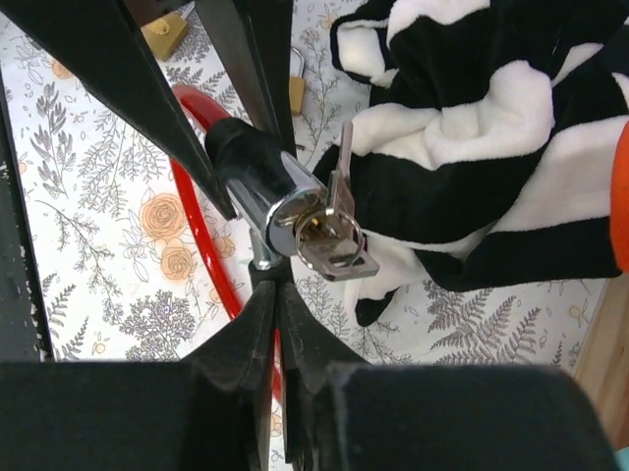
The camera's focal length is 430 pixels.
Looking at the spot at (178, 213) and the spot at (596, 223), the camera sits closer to the spot at (596, 223).
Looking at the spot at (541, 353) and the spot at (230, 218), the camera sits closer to the spot at (230, 218).
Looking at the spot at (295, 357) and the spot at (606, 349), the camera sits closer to the spot at (295, 357).
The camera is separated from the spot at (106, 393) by 3.2 cm.
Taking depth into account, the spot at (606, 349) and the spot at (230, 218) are 28.4 cm apart.
